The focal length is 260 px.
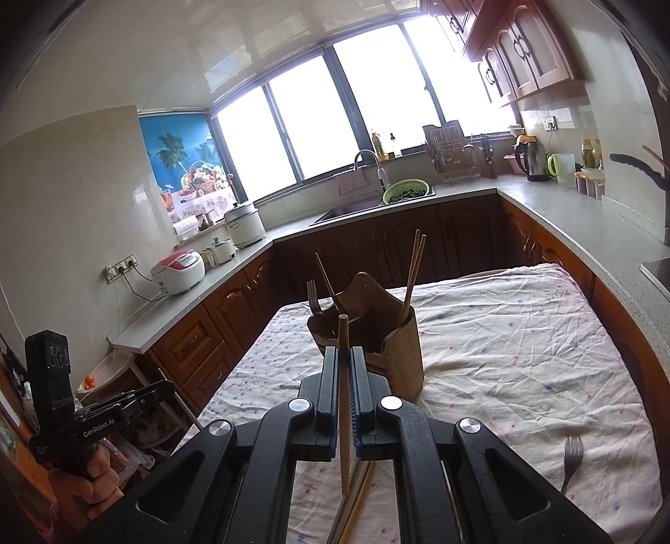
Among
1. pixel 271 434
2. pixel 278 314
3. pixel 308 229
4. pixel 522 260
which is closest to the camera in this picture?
pixel 271 434

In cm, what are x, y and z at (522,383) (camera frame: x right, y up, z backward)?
(26.0, -13.6, -28.1)

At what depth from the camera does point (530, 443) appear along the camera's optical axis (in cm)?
20.1

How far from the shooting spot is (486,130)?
1.467 metres

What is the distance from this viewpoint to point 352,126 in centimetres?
180.0

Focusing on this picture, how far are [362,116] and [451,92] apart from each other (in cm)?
75.8

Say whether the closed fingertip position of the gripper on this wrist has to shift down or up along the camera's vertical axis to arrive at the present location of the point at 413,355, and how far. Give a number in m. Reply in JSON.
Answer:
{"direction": "down", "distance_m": 0.052}

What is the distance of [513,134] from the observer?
1.317m

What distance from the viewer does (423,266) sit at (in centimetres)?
146.4

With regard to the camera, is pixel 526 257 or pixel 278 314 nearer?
pixel 278 314

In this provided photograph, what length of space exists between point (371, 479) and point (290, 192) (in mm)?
2158

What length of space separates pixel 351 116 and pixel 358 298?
77.74 inches

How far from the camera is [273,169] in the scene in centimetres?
219.7

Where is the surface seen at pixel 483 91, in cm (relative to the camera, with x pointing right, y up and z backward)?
(102.6, 140.7, -122.9)

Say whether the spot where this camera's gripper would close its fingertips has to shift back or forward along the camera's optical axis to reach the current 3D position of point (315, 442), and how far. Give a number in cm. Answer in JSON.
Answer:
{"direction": "back", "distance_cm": 6.6}

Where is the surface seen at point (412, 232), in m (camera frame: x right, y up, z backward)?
(0.399, 0.308, -1.377)

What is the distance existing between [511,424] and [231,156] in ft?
9.227

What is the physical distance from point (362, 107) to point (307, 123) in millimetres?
495

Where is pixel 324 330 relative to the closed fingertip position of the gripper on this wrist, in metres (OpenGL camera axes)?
(-0.025, -0.027, -0.249)

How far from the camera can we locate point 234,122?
2037 mm

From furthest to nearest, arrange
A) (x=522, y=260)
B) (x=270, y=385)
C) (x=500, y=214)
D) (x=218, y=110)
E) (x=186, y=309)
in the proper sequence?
(x=218, y=110) > (x=500, y=214) > (x=186, y=309) > (x=522, y=260) > (x=270, y=385)

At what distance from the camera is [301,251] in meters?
1.650

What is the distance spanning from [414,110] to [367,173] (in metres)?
0.670

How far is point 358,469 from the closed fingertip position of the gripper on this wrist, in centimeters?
24.2

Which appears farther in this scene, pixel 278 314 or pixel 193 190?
pixel 193 190

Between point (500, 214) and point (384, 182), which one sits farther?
point (384, 182)

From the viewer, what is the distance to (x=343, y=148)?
76.45 inches
